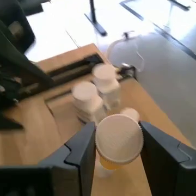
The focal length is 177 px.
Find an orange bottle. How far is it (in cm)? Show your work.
Pixel: (116, 142)
Endpoints: (113, 115), (125, 164)
Apparent size = √((125 - 113)² + (164 - 115)²) = 50 px
True size ≈ 2.7 cm
Depth = focal length · true size / apparent size = 177 · 2.7 / 50 = 9.6 cm
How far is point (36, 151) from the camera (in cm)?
46.8
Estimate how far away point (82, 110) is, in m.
0.29
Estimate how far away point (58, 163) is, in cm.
5.9
